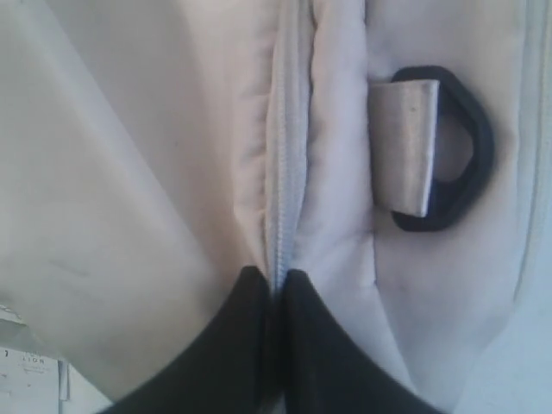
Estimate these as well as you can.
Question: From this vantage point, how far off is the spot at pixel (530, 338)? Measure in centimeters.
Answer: 25.9 centimeters

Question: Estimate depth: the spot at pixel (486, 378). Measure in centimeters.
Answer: 26.6 centimeters

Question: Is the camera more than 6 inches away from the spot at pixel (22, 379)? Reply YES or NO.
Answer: YES

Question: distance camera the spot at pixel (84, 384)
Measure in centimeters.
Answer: 34.5 centimeters

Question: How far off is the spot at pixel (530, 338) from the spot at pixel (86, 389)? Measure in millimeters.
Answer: 325 millimeters

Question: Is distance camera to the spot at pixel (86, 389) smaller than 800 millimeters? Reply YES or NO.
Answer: YES

